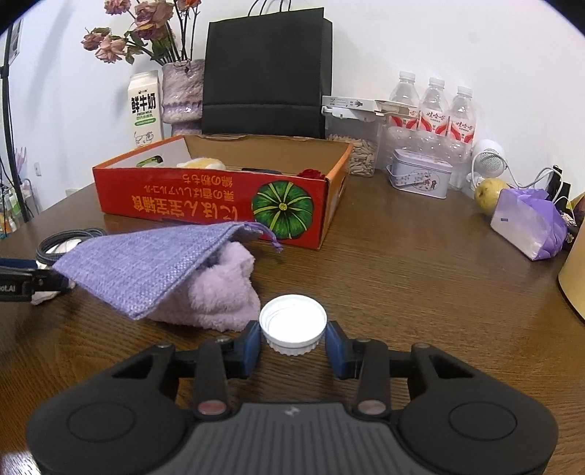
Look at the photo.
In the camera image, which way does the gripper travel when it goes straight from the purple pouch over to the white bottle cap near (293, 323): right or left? right
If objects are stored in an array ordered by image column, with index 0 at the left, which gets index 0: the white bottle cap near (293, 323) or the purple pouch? the purple pouch
